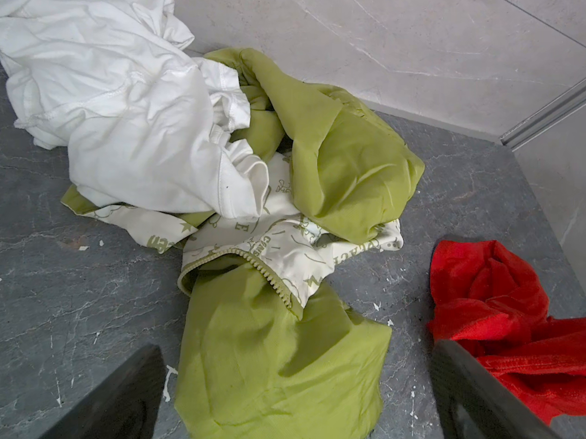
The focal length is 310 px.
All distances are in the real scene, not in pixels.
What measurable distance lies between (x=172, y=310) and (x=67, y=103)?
0.656ft

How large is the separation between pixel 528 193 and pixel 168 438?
787mm

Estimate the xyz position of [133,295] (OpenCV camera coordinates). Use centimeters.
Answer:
(-14.7, 6.4, 29.8)

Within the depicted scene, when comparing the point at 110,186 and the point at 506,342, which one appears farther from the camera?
the point at 506,342

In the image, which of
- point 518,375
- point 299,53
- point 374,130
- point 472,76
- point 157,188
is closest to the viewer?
point 157,188

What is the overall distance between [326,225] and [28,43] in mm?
340

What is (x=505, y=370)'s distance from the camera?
1.135 feet

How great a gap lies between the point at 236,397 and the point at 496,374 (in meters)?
0.297

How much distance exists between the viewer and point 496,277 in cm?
47.2

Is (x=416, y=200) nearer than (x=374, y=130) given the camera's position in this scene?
No

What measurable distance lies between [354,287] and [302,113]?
0.217 metres

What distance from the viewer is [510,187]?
2.179 ft

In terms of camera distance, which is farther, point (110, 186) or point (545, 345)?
point (545, 345)

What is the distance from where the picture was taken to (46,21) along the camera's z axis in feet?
1.016

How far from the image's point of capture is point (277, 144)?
12.55 inches

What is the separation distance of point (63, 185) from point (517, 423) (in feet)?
1.216

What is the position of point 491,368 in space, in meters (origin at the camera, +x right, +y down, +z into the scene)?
(0.218, 0.150, 0.350)

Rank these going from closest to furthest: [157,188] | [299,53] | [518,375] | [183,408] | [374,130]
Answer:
[183,408], [157,188], [374,130], [518,375], [299,53]

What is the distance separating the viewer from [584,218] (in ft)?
2.136

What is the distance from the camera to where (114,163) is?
265 millimetres

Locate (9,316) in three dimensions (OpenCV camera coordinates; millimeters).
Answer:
(-223, 70, 258)

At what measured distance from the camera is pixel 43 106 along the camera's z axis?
276 millimetres

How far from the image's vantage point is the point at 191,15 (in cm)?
43.0
